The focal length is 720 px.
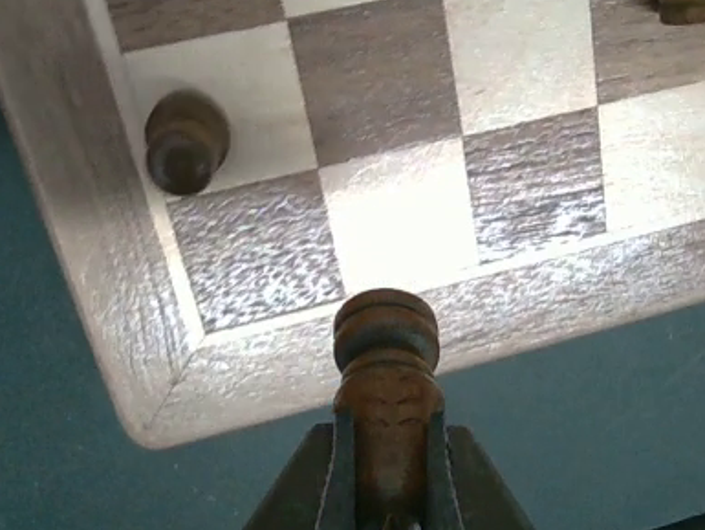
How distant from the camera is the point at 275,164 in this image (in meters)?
0.143

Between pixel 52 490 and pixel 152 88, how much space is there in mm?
114

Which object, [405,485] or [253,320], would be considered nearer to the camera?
[405,485]

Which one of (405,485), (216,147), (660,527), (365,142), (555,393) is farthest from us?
(660,527)

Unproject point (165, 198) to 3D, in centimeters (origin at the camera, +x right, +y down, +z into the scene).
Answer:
(-3.6, -1.3, 14.2)

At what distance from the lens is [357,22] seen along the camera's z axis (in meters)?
0.135

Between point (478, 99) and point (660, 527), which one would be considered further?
point (660, 527)

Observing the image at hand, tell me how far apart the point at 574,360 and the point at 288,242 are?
0.320ft

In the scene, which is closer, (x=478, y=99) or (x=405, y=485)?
(x=405, y=485)

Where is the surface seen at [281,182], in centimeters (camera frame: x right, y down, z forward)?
(-1.4, -1.7, 14.5)

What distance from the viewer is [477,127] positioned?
0.482 ft

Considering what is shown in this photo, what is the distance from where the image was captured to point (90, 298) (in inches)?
5.81

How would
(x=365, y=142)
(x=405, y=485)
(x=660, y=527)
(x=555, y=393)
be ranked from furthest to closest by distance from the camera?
(x=660, y=527) > (x=555, y=393) > (x=365, y=142) > (x=405, y=485)

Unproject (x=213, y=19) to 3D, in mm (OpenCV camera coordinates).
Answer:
(-26, -45, 131)

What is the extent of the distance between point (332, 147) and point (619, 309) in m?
0.081

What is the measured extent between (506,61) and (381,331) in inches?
2.68

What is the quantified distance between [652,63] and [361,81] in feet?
0.208

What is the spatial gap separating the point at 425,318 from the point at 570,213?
0.214ft

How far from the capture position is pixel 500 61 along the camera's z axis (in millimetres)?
142

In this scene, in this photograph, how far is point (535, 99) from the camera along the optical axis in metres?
0.147

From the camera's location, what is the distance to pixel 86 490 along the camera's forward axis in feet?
0.632

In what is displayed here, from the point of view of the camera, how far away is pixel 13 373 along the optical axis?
6.98 inches

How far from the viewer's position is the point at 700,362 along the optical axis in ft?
0.693
